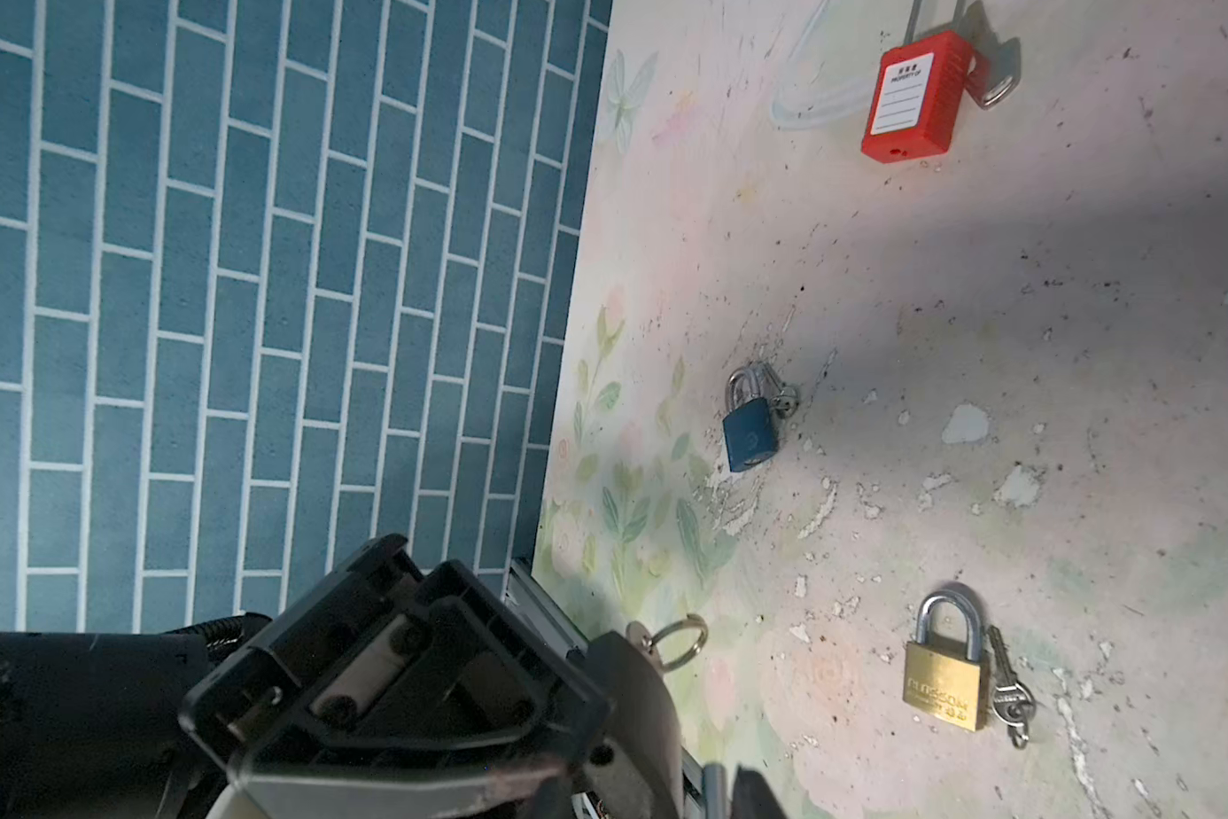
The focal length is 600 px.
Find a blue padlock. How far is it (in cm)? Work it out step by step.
Position in the image: (760, 401)
Edge pixels: (755, 465), (765, 363)
Size in pixels = √((765 - 755)² + (465 - 363)²) = 102 px
Actual size ≈ 6.5 cm
Distance from the camera = focal length × actual size / size in pixels = 600 × 6.5 / 102 = 38.2 cm
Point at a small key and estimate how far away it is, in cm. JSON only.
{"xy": [1014, 705], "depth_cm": 24.7}
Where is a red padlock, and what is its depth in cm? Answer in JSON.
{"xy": [920, 84], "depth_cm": 28.3}
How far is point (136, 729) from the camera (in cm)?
17.8
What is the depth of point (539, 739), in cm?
11.2
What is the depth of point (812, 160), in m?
0.369
